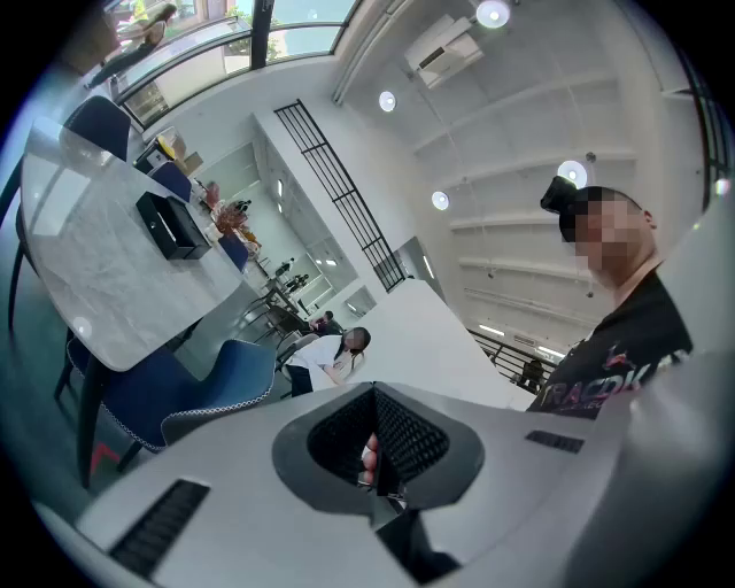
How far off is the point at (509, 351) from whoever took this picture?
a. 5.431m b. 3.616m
b

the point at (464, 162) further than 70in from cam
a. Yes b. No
a

